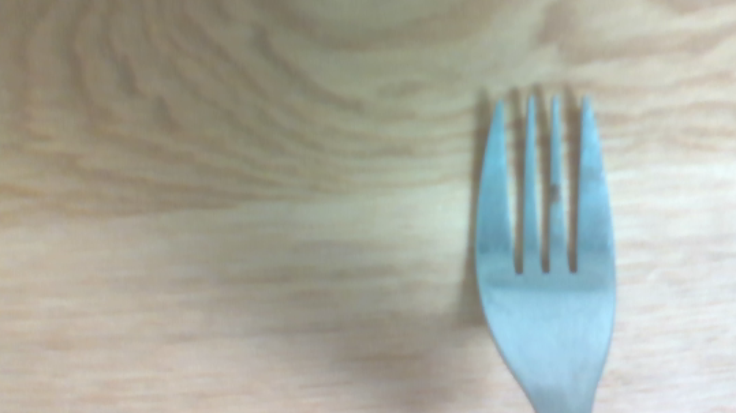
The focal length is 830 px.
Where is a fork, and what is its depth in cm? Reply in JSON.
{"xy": [549, 315], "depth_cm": 15.8}
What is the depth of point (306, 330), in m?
0.172
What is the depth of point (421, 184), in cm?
17.1
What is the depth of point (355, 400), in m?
0.172
